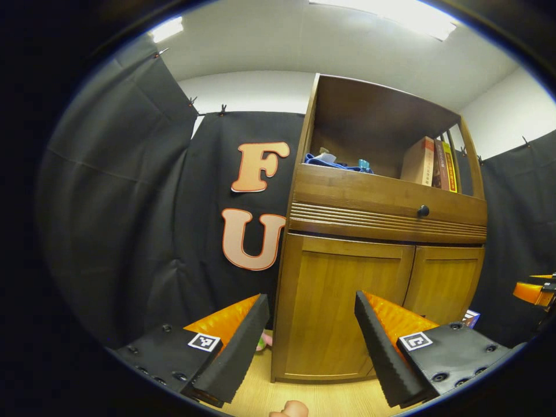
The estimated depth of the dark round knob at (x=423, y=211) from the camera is 29.4 cm.
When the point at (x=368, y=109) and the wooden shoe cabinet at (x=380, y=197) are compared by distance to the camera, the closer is the wooden shoe cabinet at (x=380, y=197).
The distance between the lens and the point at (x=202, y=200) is 90.6 cm.
